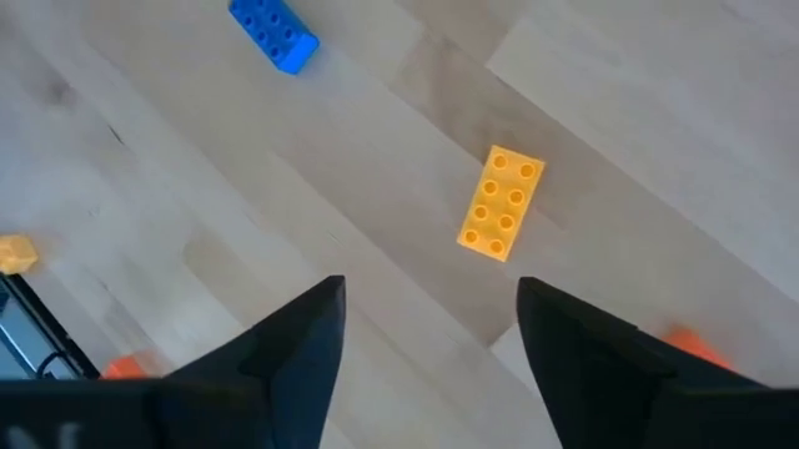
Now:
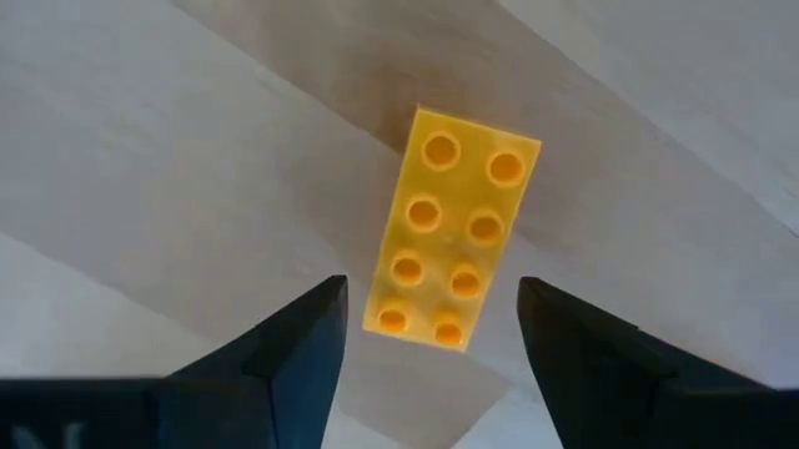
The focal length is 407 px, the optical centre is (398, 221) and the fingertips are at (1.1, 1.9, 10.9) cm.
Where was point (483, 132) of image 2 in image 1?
[518, 155]
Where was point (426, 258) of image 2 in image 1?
[489, 208]
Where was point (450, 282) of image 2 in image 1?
[499, 220]
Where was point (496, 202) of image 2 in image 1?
[521, 186]
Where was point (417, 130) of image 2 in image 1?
[491, 155]
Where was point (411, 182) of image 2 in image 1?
[486, 176]
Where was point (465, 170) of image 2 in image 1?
[509, 170]
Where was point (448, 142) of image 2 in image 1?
[503, 158]
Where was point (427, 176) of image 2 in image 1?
[493, 172]
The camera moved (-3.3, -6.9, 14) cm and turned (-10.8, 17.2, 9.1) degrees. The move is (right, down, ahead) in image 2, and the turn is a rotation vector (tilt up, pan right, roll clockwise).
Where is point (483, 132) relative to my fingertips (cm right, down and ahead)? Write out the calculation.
Same point in image 1: (518, 155)
Lens distortion: small
Corrected for the turn = (518, 155) rotated by (10.8, -17.2, -9.1) degrees = (377, 68)
Parallax in x = 377 - 483 = -106 px
Pixels from centre = 377 - 398 = -21 px
Depth = (focal length * move right - pixels from centre * move ahead) / parallax = (407 * (-3.3) - (-21) * 14) / (-106) = (-1343.1 - (-294)) / (-106) = -1049.1 / (-106) = 9.9 cm
Right of the camera = (x - centre x) * depth / focal length = (483 - 398) * 9.9 / 407 = 2.1 cm
Down from the camera = (y - centre y) * depth / focal length = (132 - 221) * 9.9 / 407 = -2.2 cm
Offset = (right, down, depth) - fingertips = (2.1, -2.2, 9.9) - (1.1, 1.9, 10.9) = (1.0, -4.1, -1.0) cm
Between the fingers? no
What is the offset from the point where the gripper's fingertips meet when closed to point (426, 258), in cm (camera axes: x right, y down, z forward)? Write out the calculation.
Same point in image 1: (489, 208)
Lens distortion: small
Corrected for the turn = (489, 208) rotated by (10.8, -17.2, -9.1) degrees = (357, 126)
Parallax in y = 126 - 258 = -132 px
Pixels from centre = 126 - 221 = -95 px
Depth = (focal length * move down - pixels from centre * move ahead) / parallax = (407 * (-6.9) - (-95) * 14) / (-132) = (-2808.3 - (-1330)) / (-132) = -1478.3 / (-132) = 11.2 cm
Right of the camera = (x - centre x) * depth / focal length = (426 - 398) * 11.2 / 407 = 0.8 cm
Down from the camera = (y - centre y) * depth / focal length = (258 - 221) * 11.2 / 407 = 1.0 cm
Offset = (right, down, depth) - fingertips = (0.8, 1.0, 11.2) - (1.1, 1.9, 10.9) = (-0.3, -0.9, 0.3) cm
Between the fingers? maybe
